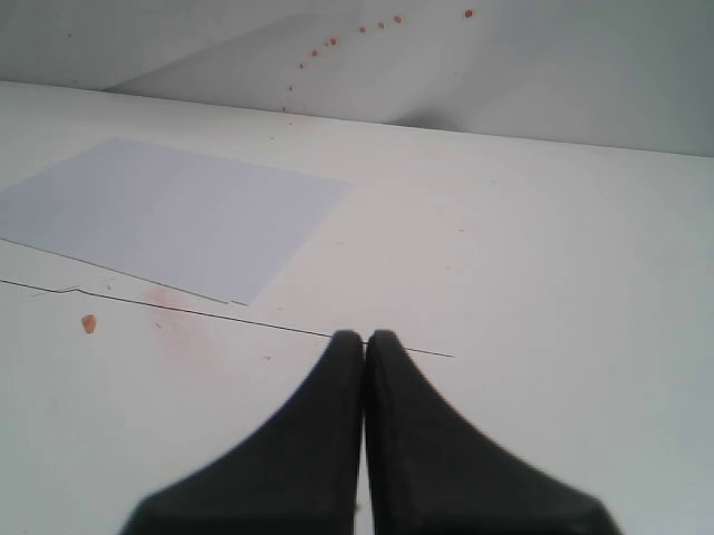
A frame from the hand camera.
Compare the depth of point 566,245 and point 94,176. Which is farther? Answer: Point 94,176 is the farther one.
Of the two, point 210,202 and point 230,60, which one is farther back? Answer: Point 230,60 is more distant.
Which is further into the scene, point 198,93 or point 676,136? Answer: The farther one is point 198,93.
